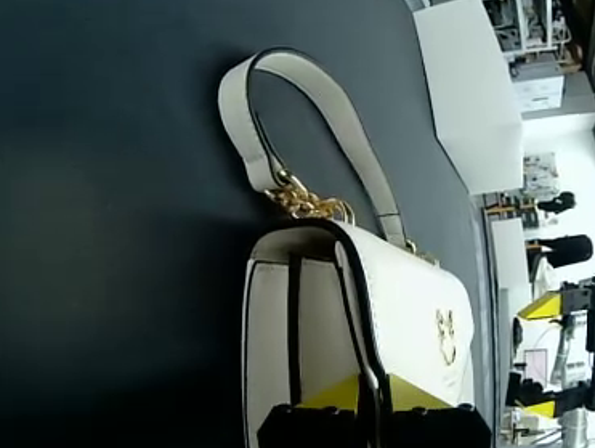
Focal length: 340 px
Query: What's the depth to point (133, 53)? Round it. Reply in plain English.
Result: Point (133, 53) lies at roughly 10 cm from the camera.
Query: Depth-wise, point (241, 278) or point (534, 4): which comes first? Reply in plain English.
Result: The nearer to the camera, of point (241, 278) and point (534, 4), is point (241, 278).
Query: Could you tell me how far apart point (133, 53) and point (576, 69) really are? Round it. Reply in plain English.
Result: Taking depth into account, point (133, 53) and point (576, 69) are 640 cm apart.
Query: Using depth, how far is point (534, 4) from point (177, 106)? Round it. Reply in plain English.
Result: Point (534, 4) and point (177, 106) are 447 cm apart.
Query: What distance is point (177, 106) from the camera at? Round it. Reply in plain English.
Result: Point (177, 106) is at a depth of 12 cm.
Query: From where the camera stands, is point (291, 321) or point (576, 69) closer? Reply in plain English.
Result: Comparing how far point (291, 321) and point (576, 69) are from the camera, the nearer is point (291, 321).
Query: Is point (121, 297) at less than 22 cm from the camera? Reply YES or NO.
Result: YES.
